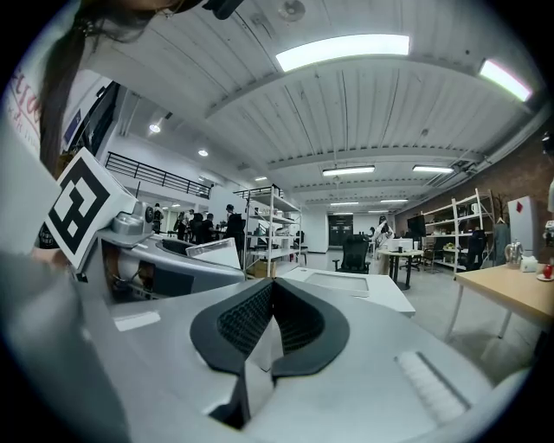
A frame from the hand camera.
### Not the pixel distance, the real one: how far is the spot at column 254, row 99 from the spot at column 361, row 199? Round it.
A string stretched from the spot at column 254, row 99 to the spot at column 361, row 199 would measure 4.1 meters.

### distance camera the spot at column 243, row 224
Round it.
Looking through the camera, the spot at column 243, row 224 is about 2.1 meters away.

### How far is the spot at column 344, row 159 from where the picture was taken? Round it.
By my estimate, the spot at column 344, row 159 is 1.8 meters from the camera.

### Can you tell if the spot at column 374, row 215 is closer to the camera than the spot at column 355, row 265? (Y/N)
N

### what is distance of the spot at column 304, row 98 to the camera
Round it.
Along the camera's viewing axis, the spot at column 304, row 98 is 1.0 meters out.

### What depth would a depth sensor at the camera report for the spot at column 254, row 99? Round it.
From where the picture was taken, the spot at column 254, row 99 is about 1.1 meters away.

